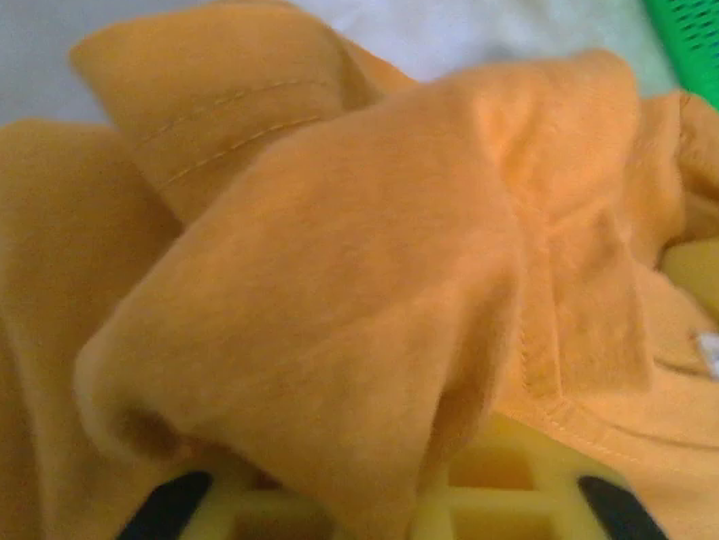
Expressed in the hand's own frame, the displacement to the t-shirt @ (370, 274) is 0.3 centimeters left, 3.9 centimeters up and 1.5 centimeters back.
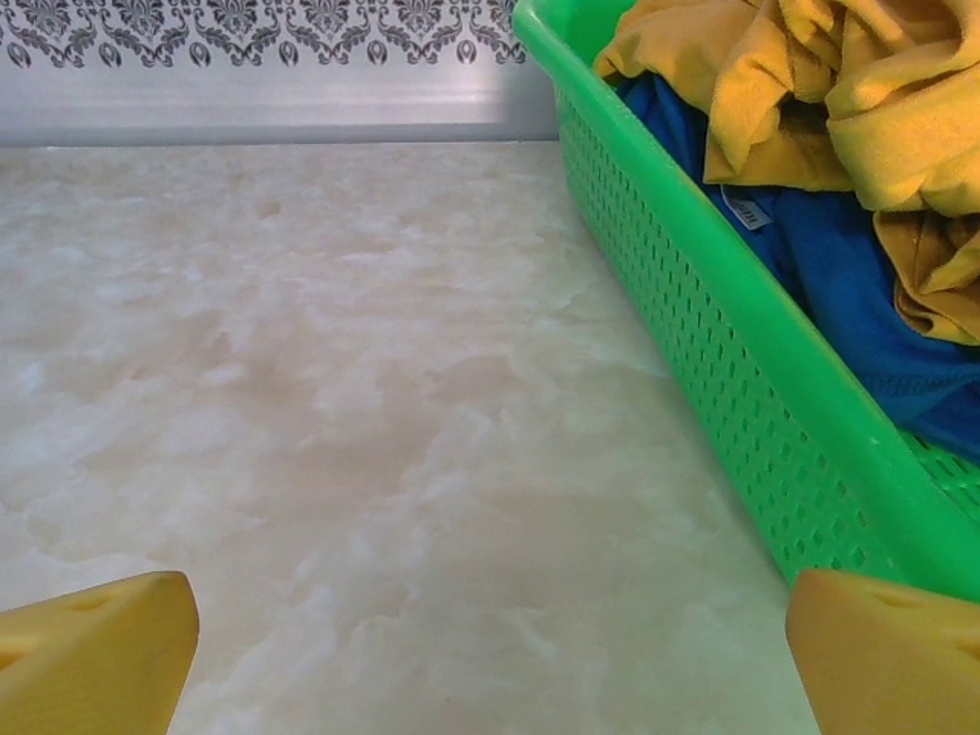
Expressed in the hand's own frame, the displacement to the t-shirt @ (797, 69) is 9.7 centimeters right, 7.7 centimeters up and 14.2 centimeters forward.
